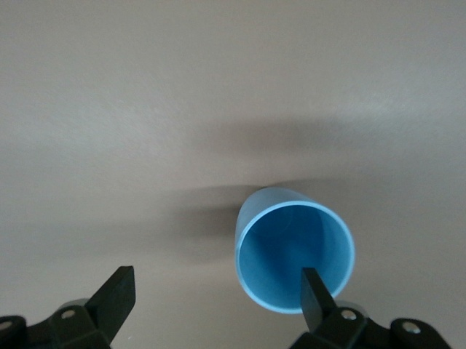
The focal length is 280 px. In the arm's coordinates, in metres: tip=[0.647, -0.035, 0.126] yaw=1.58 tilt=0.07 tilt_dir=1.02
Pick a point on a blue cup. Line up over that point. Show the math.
Blue cup: at (288, 233)
Where the gripper would land: (218, 226)
Gap right in the picture: about 0.068 m
Gap up in the picture: about -0.006 m
Picture right, in the arm's axes = (cos(yaw), sin(yaw)) = (cos(1.58), sin(1.58)) = (-0.009, 1.000)
Picture up, in the arm's axes = (-sin(yaw), cos(yaw)) = (-1.000, -0.009)
Move = gap right * picture right + gap up * picture up = 0.068 * (-0.009, 1.000) + (-0.006) * (-1.000, -0.009) = (0.005, 0.068) m
Target = tip + move = (0.647, -0.035) + (0.005, 0.068) = (0.652, 0.033) m
Length of the move = sqrt(0.005^2 + 0.068^2) = 0.068 m
Lined up already (within 0.02 m)? 0.068 >= 0.02, so no
